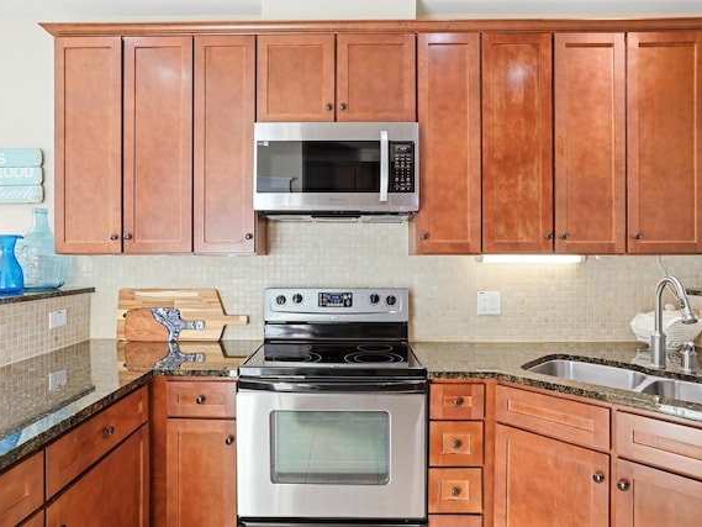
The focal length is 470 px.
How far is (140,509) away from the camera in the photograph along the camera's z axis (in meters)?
1.71

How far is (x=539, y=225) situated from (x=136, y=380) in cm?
175

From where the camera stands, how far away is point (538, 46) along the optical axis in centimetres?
208

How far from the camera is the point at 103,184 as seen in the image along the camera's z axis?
2.09 m

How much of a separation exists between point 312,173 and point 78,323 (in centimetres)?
140

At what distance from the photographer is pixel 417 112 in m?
2.08

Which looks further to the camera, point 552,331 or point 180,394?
point 552,331

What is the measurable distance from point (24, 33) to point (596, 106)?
2.81 metres

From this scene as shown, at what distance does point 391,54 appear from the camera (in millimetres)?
2074

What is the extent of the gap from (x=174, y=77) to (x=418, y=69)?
1090 millimetres

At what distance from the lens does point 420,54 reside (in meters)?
2.07

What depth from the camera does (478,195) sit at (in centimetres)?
207

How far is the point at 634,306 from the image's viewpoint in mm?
2394

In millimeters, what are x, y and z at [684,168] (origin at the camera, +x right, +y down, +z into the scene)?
(1438, -410, 2065)

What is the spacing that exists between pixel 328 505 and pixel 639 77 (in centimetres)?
220

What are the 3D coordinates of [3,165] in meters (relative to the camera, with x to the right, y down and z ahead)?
(-1.76, -0.49, 2.33)

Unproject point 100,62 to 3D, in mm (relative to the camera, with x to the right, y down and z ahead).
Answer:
(-1131, -907, 2089)

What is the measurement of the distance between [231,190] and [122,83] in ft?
2.26

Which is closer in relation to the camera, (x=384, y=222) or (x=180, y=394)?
(x=180, y=394)

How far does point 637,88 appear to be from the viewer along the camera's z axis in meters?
2.07
